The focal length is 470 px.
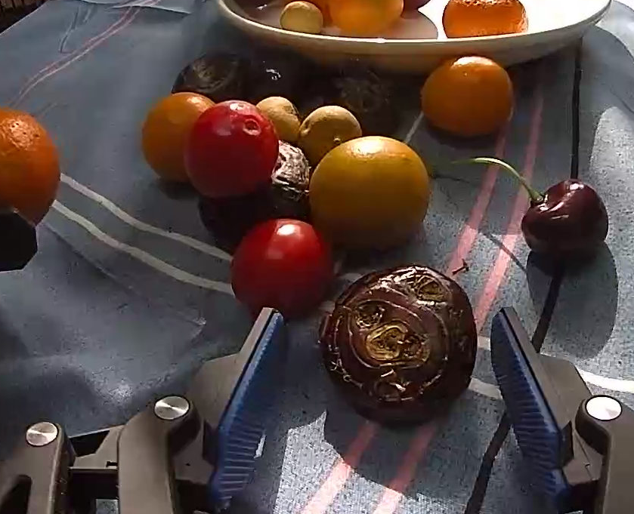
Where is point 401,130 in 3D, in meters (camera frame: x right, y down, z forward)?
(0.036, -0.054, 0.192)

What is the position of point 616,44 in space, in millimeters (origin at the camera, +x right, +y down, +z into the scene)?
(182, -129, 220)

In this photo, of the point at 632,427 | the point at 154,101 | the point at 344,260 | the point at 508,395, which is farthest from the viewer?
the point at 154,101

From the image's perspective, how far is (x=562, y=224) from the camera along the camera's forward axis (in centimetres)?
12.9

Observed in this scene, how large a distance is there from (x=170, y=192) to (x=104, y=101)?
11.1 centimetres

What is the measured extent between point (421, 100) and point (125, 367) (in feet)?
0.495

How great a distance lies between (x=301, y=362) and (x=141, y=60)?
24.1cm

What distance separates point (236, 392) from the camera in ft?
0.297

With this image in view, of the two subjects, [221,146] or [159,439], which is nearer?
[159,439]

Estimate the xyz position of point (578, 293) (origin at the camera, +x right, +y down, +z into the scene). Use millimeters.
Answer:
(82, 14, 130)

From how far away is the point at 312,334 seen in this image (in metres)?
0.136

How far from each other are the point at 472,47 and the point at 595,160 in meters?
0.070

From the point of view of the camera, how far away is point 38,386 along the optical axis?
0.379 feet

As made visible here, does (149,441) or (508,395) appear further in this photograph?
(508,395)

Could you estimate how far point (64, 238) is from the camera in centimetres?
18.0

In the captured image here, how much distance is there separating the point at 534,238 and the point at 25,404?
0.165 metres

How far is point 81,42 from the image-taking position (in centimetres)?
31.9

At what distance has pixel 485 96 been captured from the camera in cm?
16.6

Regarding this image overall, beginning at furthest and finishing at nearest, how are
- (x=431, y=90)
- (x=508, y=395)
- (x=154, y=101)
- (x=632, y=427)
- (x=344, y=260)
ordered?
(x=154, y=101) → (x=431, y=90) → (x=344, y=260) → (x=508, y=395) → (x=632, y=427)

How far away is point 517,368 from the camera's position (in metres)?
0.092

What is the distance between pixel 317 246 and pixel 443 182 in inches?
2.58

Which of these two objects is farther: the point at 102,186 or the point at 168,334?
the point at 102,186

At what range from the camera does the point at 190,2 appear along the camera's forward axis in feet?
1.070
